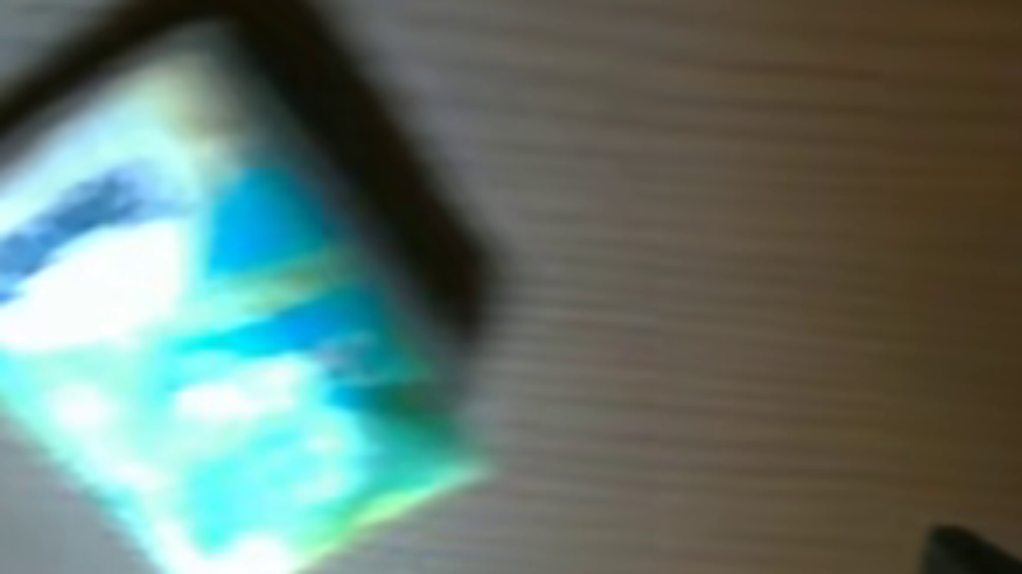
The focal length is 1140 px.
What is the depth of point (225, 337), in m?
0.15
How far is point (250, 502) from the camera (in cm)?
15.8
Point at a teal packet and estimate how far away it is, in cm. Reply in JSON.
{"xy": [148, 288], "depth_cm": 14.3}
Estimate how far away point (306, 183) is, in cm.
14.7
